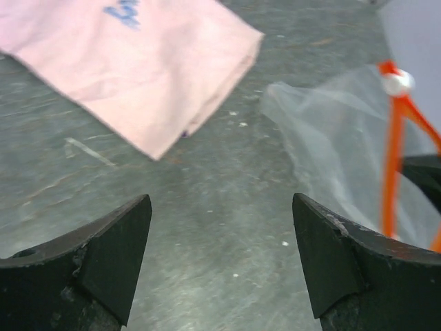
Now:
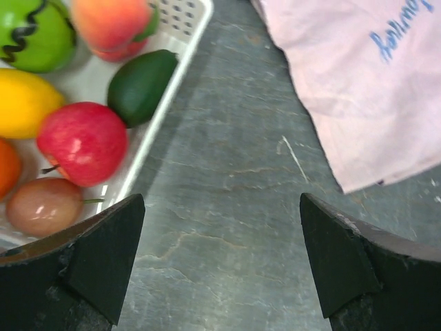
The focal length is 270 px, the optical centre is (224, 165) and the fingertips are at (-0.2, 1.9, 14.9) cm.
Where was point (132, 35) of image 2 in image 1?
out of view
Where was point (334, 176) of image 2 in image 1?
[139, 150]
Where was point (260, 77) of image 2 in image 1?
[9, 91]
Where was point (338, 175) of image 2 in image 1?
[143, 147]
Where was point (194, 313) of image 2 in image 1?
out of view
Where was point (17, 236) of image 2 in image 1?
out of view
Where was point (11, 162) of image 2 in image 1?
out of view
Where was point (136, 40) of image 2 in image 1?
out of view
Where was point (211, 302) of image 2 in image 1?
out of view
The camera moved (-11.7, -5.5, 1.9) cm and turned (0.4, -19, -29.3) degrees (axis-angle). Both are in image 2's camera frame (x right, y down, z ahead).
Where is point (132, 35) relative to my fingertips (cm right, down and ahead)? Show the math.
Match in image 1: out of view, so can't triangulate
Estimated depth ≈ 25.5 cm
Right of the camera ≈ -8.8 cm
Down from the camera ≈ -12.4 cm
From the fingertips = (right, down, depth) - fingertips = (-8.8, -12.4, 25.5) - (-0.2, 1.9, 14.9) = (-8.6, -14.3, 10.6) cm
Would closing now pinch that exact spot? no
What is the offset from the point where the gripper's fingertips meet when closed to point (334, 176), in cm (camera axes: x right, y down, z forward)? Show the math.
Match in image 1: (139, 150)
Lens distortion: small
Without the rotation = (139, 150) rotated by (-0.4, 19, 29.3) degrees = (244, 136)
Shift in x = 244 - 334 = -90 px
Pixels from centre = 244 - 224 = 20 px
Depth = (focal length * move right - pixels from centre * move ahead) / shift = (270 * (-11.7) - 20 * 1.9) / (-90) = (-3159 - 38) / (-90) = -3197 / (-90) = 35.5 cm
Right of the camera ≈ 14.6 cm
Down from the camera ≈ 1.6 cm
From the fingertips = (right, down, depth) - fingertips = (14.6, 1.6, 35.5) - (-0.2, 1.9, 14.9) = (14.8, -0.3, 20.6) cm
Would closing now pinch that exact spot? no
